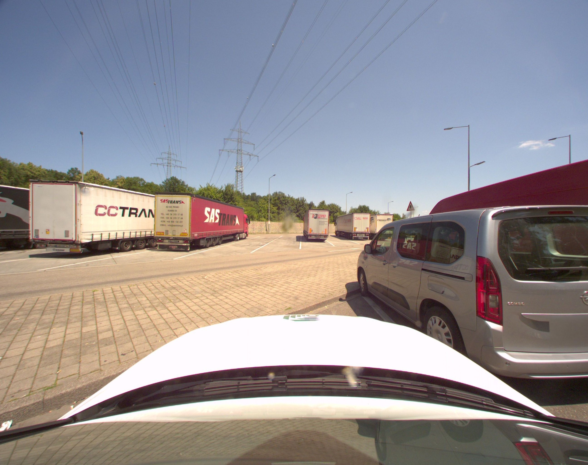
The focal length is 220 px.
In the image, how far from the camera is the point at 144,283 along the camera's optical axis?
18.7 ft

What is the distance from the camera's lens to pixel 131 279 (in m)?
6.87

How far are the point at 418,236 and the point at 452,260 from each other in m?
0.69

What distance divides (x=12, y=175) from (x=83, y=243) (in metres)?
105

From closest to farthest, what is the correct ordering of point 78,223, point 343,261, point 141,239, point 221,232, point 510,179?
point 510,179, point 343,261, point 78,223, point 141,239, point 221,232

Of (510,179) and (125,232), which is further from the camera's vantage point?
(125,232)

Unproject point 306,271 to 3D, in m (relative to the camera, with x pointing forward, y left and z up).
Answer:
(7.62, -0.30, -1.37)

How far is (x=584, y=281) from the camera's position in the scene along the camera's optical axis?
6.44 feet

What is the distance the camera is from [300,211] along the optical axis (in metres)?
59.7

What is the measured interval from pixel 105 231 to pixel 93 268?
4673 mm

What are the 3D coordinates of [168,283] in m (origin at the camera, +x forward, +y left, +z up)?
(5.84, 3.44, -1.37)

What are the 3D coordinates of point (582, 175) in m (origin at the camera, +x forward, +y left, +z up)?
(3.14, -4.06, 0.78)

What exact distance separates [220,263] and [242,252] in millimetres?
5619

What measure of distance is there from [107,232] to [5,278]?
620 cm

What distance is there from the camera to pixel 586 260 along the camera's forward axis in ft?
6.97

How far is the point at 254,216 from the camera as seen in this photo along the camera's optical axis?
49227 mm

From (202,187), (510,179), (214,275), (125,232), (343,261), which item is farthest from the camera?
(202,187)

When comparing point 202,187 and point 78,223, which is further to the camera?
point 202,187

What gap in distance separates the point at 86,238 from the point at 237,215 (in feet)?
47.8

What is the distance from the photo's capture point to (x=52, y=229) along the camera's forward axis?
11.5 meters

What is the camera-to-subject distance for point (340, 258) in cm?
1115

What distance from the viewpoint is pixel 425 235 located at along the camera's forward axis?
2905 mm

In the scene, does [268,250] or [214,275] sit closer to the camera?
[214,275]
